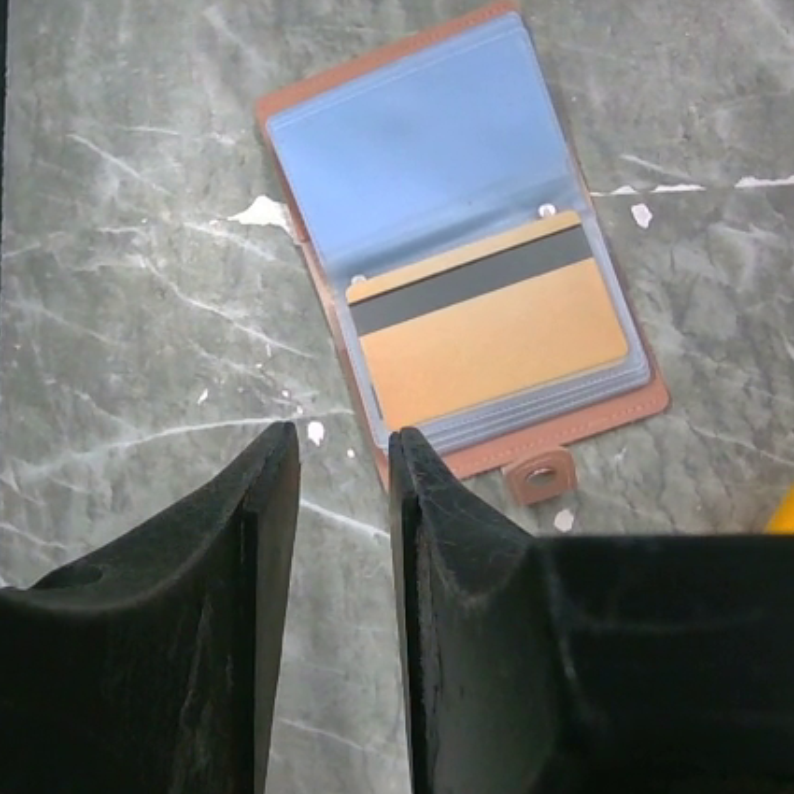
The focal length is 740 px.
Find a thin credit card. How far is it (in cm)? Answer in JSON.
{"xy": [492, 318], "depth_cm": 25.3}
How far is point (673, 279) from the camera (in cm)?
25.9
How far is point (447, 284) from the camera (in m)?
0.257
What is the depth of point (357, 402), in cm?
27.3
